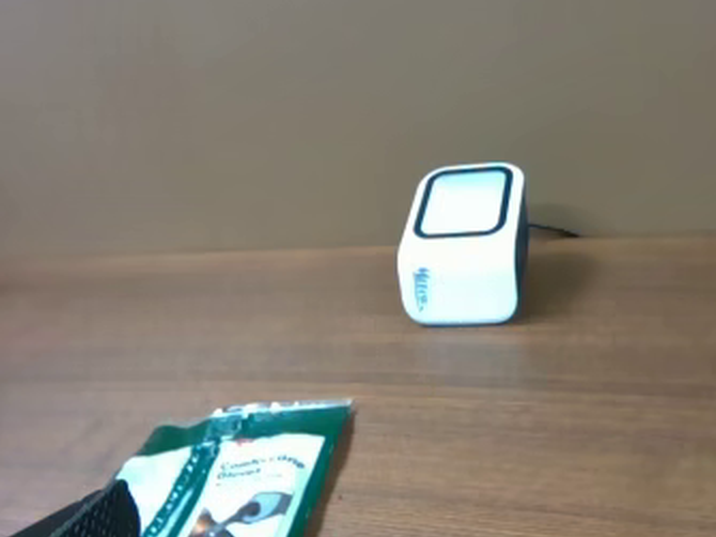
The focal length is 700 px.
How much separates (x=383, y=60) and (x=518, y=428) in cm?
35.7

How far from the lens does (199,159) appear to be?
73.8 cm

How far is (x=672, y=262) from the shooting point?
526mm

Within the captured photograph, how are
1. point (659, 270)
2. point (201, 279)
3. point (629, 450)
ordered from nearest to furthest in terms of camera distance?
point (629, 450), point (659, 270), point (201, 279)

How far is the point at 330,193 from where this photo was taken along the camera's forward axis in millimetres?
696

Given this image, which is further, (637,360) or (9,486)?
(9,486)

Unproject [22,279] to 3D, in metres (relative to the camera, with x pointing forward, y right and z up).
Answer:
(0.844, -0.368, -0.012)

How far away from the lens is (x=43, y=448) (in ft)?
1.645

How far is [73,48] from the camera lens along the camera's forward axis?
2.406 feet

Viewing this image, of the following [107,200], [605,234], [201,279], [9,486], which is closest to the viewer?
[9,486]

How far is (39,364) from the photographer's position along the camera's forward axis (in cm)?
62.5

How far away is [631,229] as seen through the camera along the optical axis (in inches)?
23.16

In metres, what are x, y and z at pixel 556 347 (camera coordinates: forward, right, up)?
(0.458, 0.136, -0.054)

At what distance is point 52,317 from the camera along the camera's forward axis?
715 mm

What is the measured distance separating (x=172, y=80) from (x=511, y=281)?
0.408 m

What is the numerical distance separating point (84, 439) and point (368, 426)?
0.199m

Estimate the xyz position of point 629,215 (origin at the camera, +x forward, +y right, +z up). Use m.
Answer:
(0.583, 0.240, 0.047)

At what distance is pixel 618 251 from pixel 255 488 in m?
0.359

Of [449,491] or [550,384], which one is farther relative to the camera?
[550,384]

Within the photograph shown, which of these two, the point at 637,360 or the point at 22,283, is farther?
the point at 22,283

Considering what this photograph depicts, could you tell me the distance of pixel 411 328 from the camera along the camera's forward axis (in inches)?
20.90

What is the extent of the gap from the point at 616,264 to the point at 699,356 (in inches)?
5.95

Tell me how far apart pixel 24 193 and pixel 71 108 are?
145 millimetres
